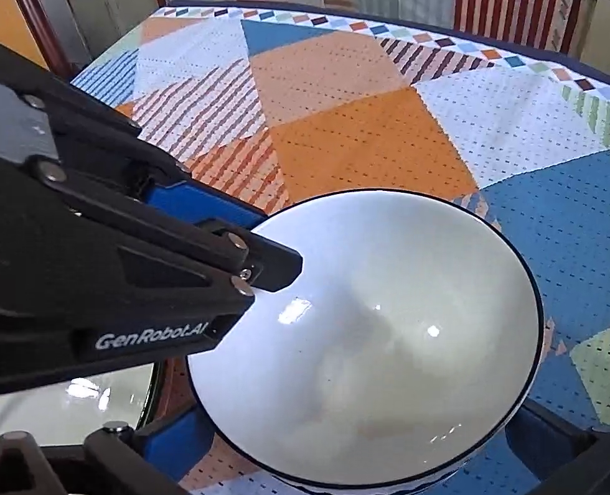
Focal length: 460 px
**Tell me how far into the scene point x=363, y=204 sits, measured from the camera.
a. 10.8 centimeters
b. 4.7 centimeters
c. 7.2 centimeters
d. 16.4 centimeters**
d. 16.4 centimeters

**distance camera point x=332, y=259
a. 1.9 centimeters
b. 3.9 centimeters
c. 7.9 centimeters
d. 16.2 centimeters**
d. 16.2 centimeters

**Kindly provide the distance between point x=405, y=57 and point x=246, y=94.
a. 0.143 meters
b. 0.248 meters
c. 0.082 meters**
a. 0.143 meters

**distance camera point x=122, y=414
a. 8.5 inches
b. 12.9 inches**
a. 8.5 inches

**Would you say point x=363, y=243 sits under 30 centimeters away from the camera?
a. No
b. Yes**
b. Yes

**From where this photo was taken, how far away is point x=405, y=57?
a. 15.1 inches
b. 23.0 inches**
a. 15.1 inches

